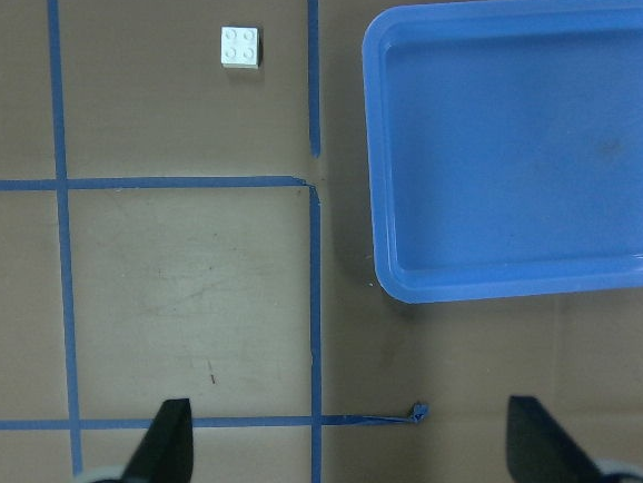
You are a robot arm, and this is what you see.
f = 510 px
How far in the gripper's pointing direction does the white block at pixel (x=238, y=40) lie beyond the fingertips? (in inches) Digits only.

13.2

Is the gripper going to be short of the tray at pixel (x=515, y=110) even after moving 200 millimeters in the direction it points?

yes

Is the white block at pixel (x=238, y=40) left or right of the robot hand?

left

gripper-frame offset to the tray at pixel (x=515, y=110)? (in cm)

right by 18.1; up by 12.4; forward by 34.2

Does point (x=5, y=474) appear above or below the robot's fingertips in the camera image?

below

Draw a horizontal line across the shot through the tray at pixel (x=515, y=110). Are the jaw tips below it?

yes

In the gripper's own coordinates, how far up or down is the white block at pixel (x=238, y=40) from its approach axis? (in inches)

up by 7.3

